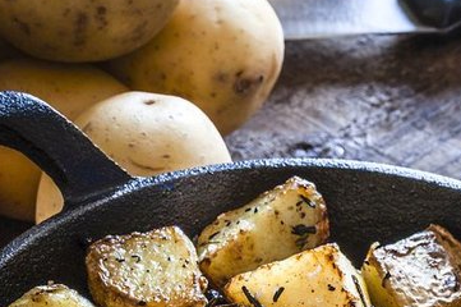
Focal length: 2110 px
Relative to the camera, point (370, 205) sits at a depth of 54.9cm.
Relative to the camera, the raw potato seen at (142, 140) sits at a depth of 56.7cm.
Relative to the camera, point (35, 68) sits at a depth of 59.1cm.
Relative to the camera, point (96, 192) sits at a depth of 51.8cm.
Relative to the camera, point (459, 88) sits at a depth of 67.0cm.
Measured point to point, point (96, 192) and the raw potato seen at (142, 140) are 5.2cm apart.
